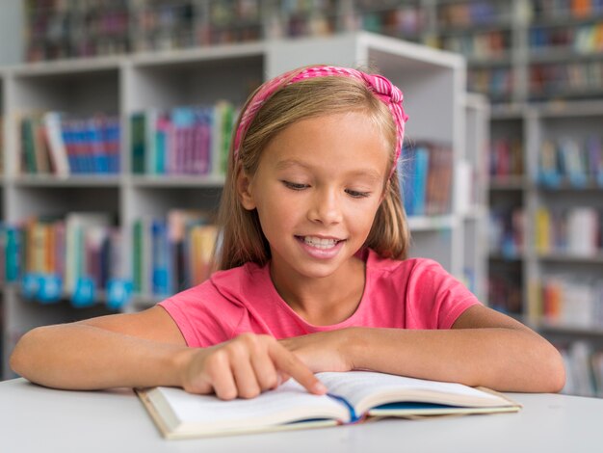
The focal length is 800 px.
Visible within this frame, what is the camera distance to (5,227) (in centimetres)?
336

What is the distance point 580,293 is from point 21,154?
10.1 feet

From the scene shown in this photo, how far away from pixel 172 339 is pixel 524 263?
4064 millimetres

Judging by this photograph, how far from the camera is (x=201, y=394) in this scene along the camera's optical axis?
837 millimetres

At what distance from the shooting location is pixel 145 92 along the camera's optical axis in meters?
3.12

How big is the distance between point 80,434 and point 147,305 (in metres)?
2.31

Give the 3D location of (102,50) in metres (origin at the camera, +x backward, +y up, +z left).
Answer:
(-7.96, 1.75, 1.98)

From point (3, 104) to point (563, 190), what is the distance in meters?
3.25

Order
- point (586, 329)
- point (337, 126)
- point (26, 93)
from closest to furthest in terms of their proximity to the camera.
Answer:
point (337, 126) < point (26, 93) < point (586, 329)

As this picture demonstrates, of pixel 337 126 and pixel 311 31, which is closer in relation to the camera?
pixel 337 126

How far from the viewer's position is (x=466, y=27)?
645 centimetres

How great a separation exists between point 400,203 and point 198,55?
169 centimetres

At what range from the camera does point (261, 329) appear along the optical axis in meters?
1.26

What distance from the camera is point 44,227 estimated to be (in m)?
3.26

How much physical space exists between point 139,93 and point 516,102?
161 inches

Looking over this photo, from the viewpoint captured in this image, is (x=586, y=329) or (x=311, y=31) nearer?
(x=586, y=329)

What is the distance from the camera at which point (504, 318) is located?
1045mm

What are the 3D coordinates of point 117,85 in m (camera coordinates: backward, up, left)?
(-3.56, 0.63, 0.82)

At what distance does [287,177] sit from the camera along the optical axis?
1105 millimetres

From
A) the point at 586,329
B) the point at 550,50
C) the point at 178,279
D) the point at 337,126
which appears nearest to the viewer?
the point at 337,126

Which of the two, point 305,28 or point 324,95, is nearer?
point 324,95

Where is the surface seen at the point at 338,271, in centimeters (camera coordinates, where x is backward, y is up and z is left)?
(-129, -7, -6)

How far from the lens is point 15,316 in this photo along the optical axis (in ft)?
11.2
